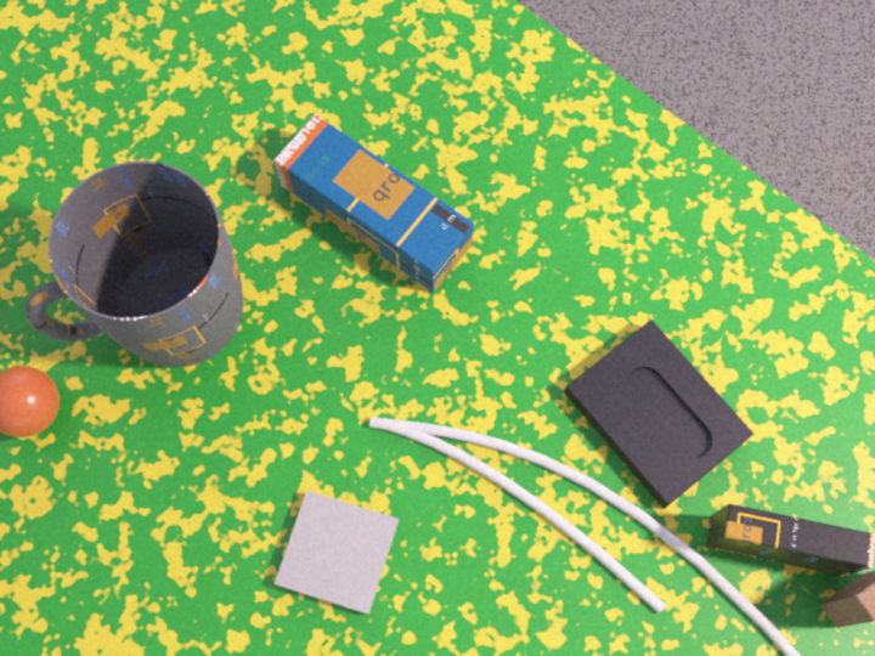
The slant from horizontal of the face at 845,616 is 90°.
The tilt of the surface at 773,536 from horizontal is 0°.
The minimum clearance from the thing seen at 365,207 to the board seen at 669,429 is 9.7 cm.
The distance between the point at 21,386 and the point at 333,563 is 19.4 cm.
